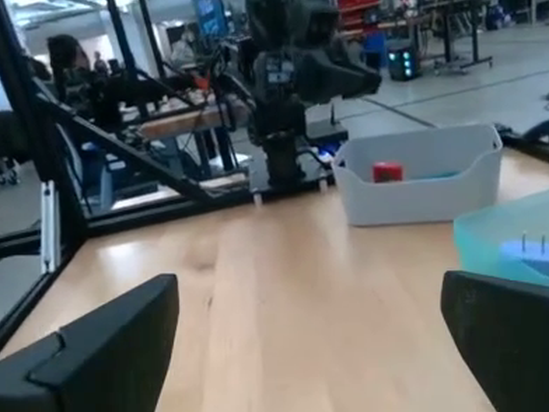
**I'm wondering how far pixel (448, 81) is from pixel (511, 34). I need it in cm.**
116

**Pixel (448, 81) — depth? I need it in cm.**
530

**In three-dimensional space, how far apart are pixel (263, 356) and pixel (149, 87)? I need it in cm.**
190

